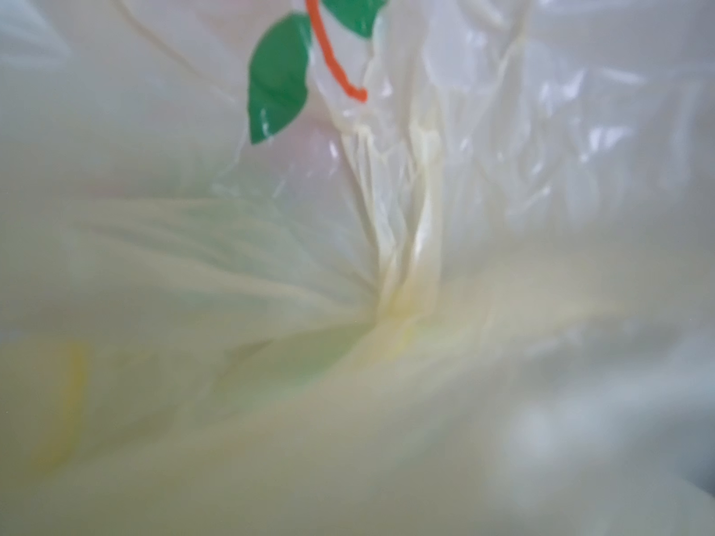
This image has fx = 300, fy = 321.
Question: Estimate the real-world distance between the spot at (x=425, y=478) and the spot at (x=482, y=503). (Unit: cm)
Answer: 9.5 cm

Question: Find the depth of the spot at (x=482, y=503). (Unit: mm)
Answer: 65 mm

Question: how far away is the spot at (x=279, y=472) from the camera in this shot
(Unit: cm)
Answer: 14.1 cm

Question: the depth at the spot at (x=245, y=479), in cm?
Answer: 7.0 cm

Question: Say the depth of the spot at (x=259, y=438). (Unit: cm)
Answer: 15.0 cm

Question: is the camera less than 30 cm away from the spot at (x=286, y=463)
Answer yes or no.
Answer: yes

